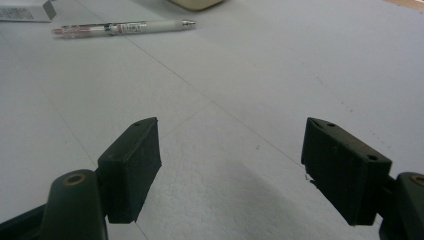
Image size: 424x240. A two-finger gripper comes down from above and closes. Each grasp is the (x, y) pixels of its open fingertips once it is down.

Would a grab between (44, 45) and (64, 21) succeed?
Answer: No

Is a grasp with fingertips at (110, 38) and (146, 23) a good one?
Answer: No

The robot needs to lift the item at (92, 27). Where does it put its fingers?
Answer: [[121, 43], [123, 20]]

